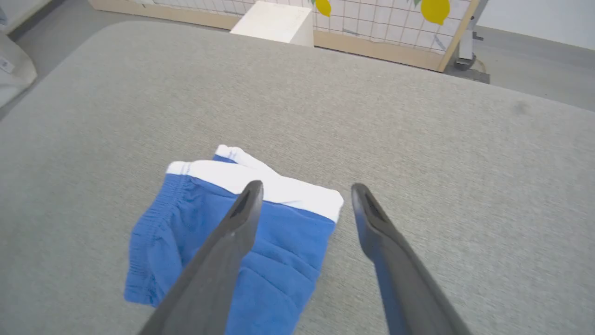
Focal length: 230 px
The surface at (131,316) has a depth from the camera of 20.2 cm.
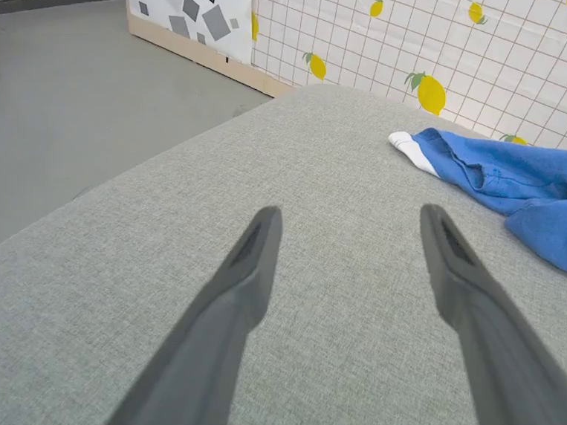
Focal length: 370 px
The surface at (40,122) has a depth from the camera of 94.6 cm.
